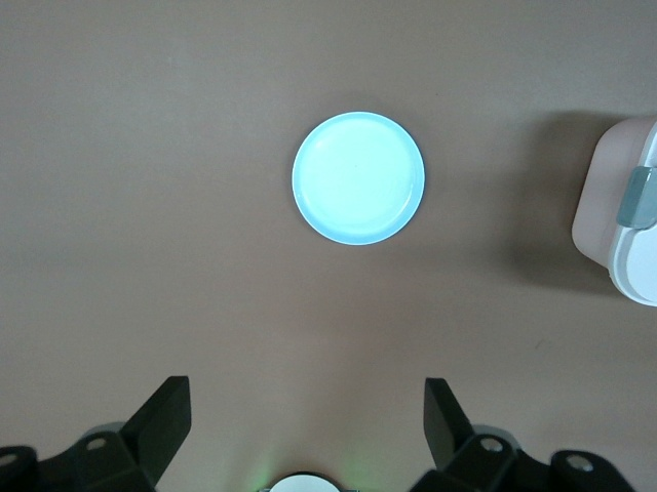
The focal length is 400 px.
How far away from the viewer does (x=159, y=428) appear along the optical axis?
12.5 centimetres

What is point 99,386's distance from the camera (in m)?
0.682

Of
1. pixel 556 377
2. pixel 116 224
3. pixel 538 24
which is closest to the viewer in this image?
pixel 538 24

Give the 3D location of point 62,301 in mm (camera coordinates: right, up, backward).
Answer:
(-438, -84, -641)

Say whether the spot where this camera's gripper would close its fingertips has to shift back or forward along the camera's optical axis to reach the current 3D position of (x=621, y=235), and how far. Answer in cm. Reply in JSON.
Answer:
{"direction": "forward", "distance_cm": 27.2}

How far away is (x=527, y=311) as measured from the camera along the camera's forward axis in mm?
620

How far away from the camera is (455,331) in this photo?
633mm

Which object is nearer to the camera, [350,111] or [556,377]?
[350,111]

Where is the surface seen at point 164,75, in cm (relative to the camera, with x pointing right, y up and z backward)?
(-23.0, 24.1, -54.3)

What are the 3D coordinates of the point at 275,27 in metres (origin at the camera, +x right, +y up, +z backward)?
(-0.074, 0.296, -0.523)

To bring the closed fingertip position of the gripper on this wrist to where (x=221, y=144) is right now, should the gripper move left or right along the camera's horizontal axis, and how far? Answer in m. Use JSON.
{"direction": "left", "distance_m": 0.147}

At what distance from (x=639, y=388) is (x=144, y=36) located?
0.926 meters

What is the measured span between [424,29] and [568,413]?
649 mm

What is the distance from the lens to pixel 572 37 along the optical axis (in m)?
0.515

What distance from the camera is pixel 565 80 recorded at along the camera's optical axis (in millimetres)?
529

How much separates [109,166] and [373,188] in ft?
1.270

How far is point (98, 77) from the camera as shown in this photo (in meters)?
0.547

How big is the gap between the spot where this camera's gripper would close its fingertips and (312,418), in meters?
0.569

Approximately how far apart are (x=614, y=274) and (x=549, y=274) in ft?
0.498

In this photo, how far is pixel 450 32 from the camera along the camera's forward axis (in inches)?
20.40

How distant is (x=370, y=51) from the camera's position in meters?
0.528

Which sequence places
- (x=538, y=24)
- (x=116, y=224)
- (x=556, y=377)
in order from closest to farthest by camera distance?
(x=538, y=24) < (x=116, y=224) < (x=556, y=377)

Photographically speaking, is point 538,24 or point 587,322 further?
point 587,322

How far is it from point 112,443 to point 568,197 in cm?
62.7

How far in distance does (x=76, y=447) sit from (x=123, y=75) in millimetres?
574

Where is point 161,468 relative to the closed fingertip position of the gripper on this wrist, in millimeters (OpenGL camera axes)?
(-44, -8, 37)

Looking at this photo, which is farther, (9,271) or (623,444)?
(623,444)
